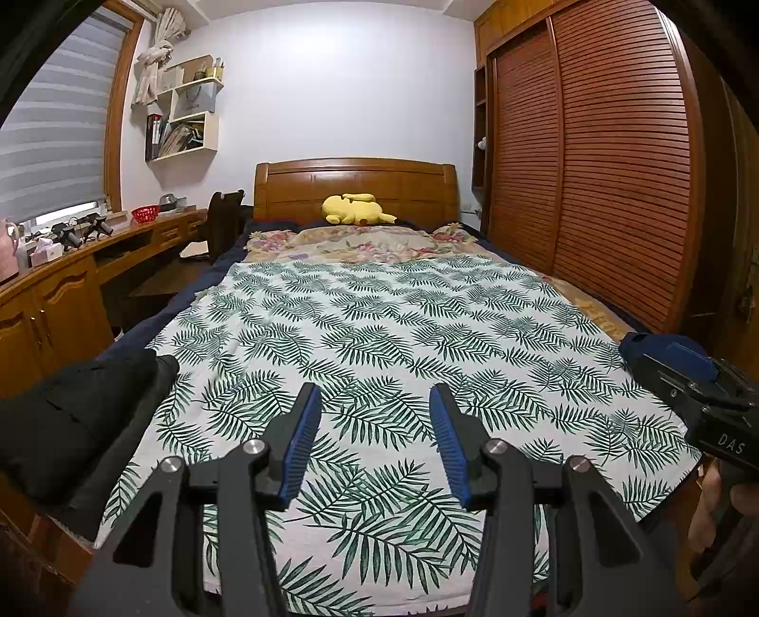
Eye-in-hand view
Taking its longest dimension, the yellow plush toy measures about 40 centimetres.
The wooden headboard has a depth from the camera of 188 centimetres.
